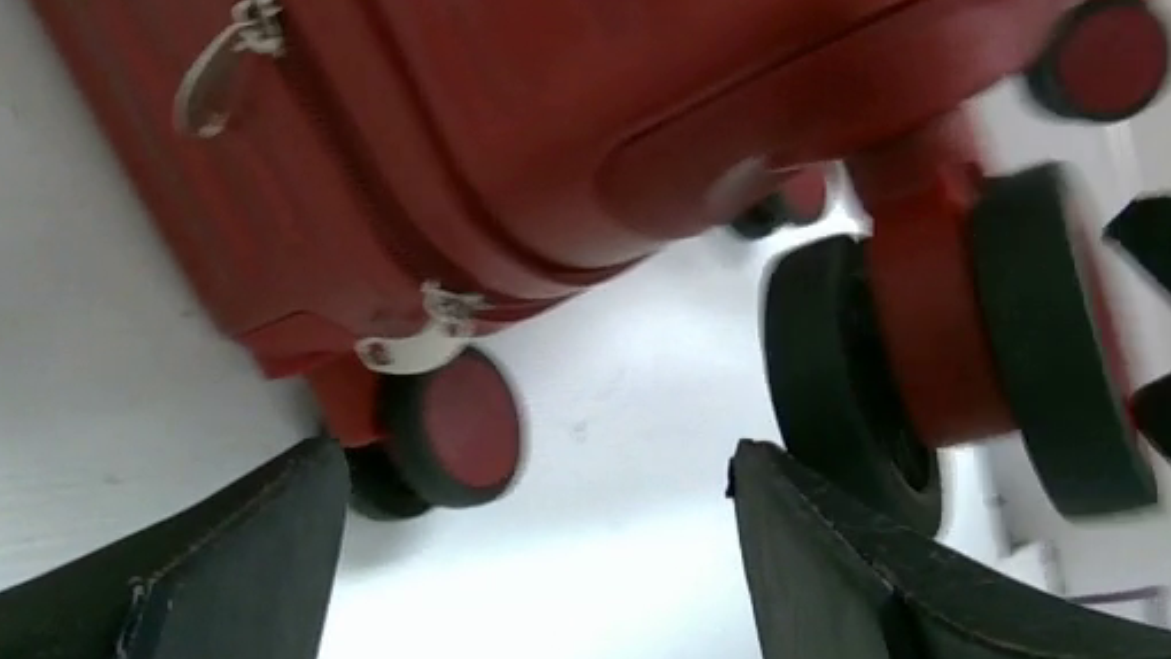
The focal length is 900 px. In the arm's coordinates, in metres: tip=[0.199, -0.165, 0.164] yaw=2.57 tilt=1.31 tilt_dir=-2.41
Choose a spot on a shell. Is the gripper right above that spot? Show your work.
Shell: at (593, 26)
Where the gripper would land: (163, 540)
Gap right in the image ~ -0.012 m, ignoring height (the point only appears right of the landing spot because of the viewpoint)
Gap up in the image ~ 0.065 m
Image right, in the arm's axes = (cos(yaw), sin(yaw)) = (cos(2.57), sin(2.57)) = (-0.841, 0.541)
Image up, in the arm's axes = (-sin(yaw), cos(yaw)) = (-0.541, -0.841)
Move = gap right * image right + gap up * image up = -0.012 * (-0.841, 0.541) + 0.065 * (-0.541, -0.841) = (-0.025, -0.061) m
Target = tip + move = (0.199, -0.165) + (-0.025, -0.061) = (0.174, -0.226) m
Length of the move = sqrt((-0.025)**2 + (-0.061)**2) = 0.066 m
Lined up (within 0.02 m)? 0.066 >= 0.02, so no
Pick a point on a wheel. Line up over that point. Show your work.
Wheel: at (451, 428)
Where the gripper would land: (163, 540)
Gap right in the image ~ 0.068 m
Gap up in the image ~ 0.037 m
Image right, in the arm's axes = (cos(yaw), sin(yaw)) = (cos(2.57), sin(2.57)) = (-0.841, 0.541)
Image up, in the arm's axes = (-sin(yaw), cos(yaw)) = (-0.541, -0.841)
Move = gap right * image right + gap up * image up = 0.068 * (-0.841, 0.541) + 0.037 * (-0.541, -0.841) = (-0.077, 0.006) m
Target = tip + move = (0.199, -0.165) + (-0.077, 0.006) = (0.122, -0.159) m
Length of the move = sqrt((-0.077)**2 + 0.006**2) = 0.077 m
Lined up before moving (within 0.02 m)? 0.077 >= 0.02, so no
